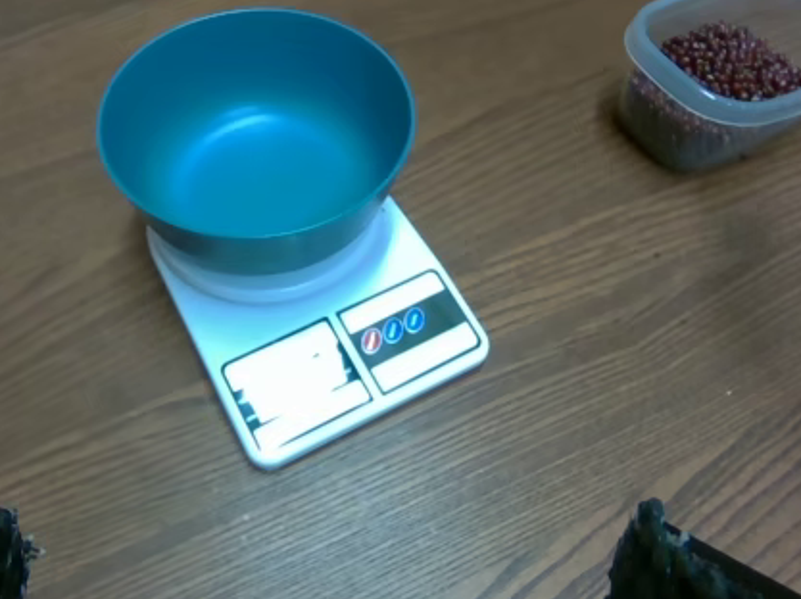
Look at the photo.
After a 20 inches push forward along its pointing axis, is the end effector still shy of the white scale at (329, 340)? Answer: No
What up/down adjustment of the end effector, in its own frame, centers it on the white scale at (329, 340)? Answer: Down 3.6 inches.
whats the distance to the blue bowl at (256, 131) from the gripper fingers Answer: Roughly 13.7 inches.
